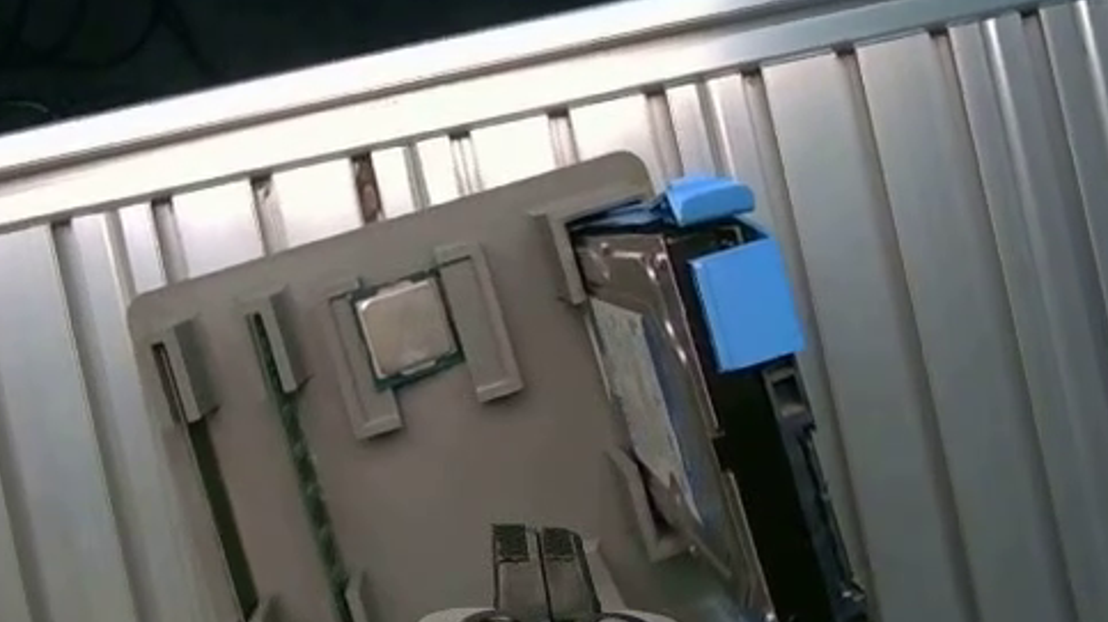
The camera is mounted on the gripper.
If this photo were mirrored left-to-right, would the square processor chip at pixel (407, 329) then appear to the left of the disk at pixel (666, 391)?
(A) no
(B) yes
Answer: (A)
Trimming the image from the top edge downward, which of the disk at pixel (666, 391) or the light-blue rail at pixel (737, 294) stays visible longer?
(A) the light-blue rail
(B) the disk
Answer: (B)
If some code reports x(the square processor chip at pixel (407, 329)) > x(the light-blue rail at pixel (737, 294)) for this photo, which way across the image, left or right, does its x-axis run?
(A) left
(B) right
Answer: (A)
